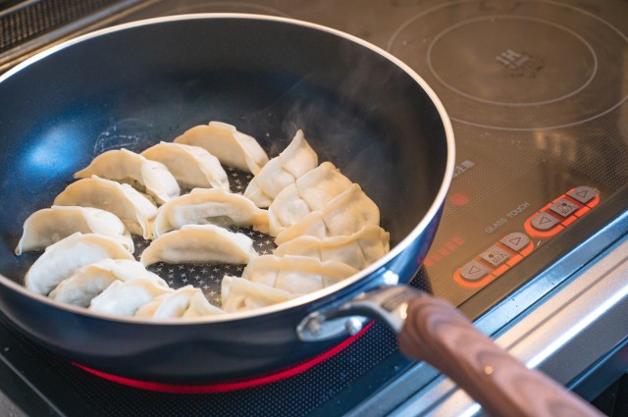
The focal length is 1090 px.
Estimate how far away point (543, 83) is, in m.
0.863
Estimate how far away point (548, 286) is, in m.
0.691
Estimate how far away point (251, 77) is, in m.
0.829
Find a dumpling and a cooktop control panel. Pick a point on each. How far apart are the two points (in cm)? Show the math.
Dumpling: pixel (70, 225), depth ≈ 74.2 cm
Cooktop control panel: pixel (528, 238), depth ≈ 71.6 cm
Difference across the image ≈ 30.8 cm
Depth difference = 74.2 - 71.6 = 2.6 cm
Total distance = √(difference across the image² + depth difference²) = √(30.8² + 2.6²) = 30.9 cm
